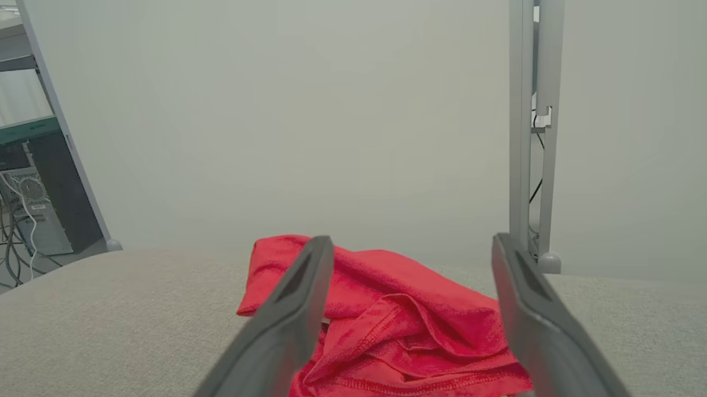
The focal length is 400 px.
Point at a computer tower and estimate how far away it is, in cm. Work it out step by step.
Pixel: (32, 161)
Edges: (22, 140), (66, 253)
Size in the image = sqrt((66 - 22)^2 + (253 - 140)^2) = 121 px
Real size ≈ 36.5 cm
Depth = focal length * real size / size in the image = 400 * 36.5 / 121 = 120.7 cm
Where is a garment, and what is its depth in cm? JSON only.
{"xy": [412, 373], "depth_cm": 24.9}
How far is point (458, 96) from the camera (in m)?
0.645
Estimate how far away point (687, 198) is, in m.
0.597
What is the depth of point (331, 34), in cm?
66.4
